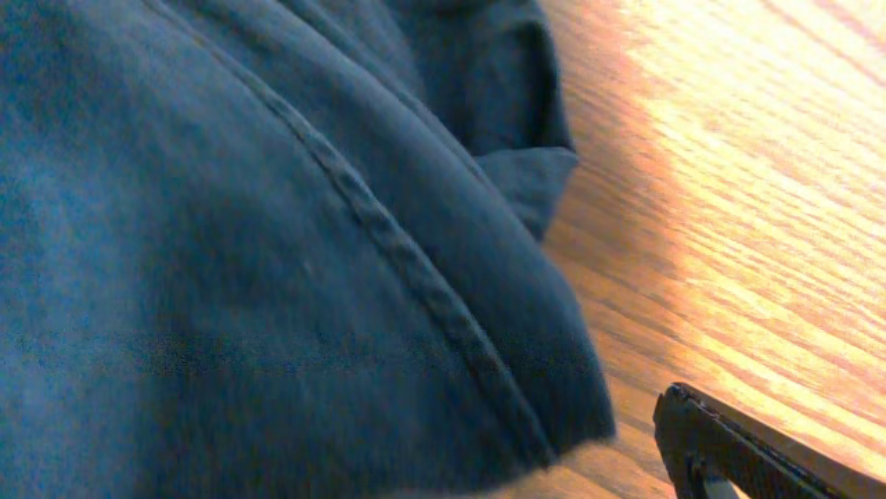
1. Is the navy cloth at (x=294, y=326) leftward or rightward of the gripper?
left
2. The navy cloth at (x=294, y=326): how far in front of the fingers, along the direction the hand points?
about 3.7 centimetres
